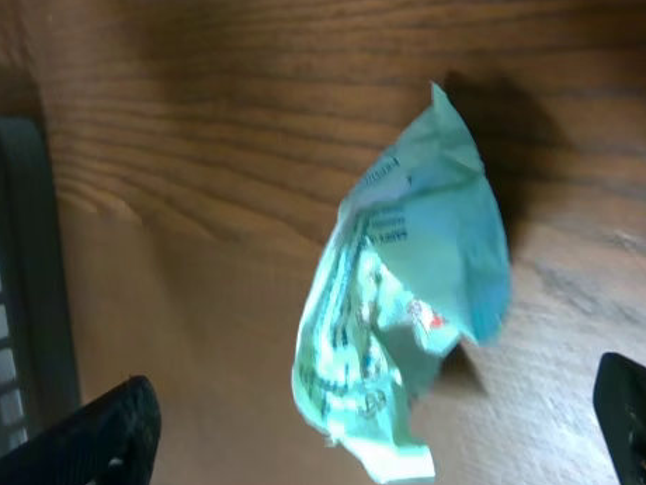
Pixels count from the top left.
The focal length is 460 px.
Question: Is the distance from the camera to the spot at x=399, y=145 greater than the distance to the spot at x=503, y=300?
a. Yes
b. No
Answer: a

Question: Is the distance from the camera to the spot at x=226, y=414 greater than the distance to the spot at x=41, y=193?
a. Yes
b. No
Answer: b

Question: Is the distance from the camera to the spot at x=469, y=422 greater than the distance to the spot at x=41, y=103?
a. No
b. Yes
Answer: a

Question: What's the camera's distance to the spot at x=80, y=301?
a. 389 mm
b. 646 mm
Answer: a

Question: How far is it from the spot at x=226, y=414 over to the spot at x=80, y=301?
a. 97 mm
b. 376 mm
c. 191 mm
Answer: c

